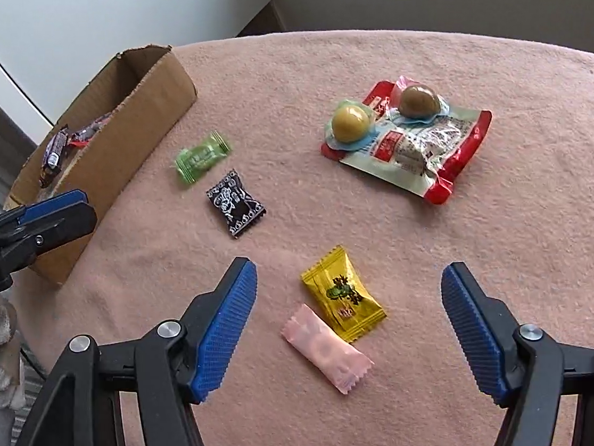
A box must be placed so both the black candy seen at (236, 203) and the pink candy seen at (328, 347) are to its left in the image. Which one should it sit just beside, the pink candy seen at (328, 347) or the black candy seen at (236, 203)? The pink candy
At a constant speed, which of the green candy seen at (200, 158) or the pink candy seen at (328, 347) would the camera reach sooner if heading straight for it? The pink candy
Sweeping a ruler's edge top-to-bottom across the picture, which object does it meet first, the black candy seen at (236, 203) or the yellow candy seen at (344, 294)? The black candy
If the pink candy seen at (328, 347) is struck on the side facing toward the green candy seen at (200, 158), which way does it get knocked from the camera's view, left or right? Right
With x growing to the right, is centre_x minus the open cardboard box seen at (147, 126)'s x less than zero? No
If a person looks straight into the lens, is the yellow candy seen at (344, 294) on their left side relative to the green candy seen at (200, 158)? Yes
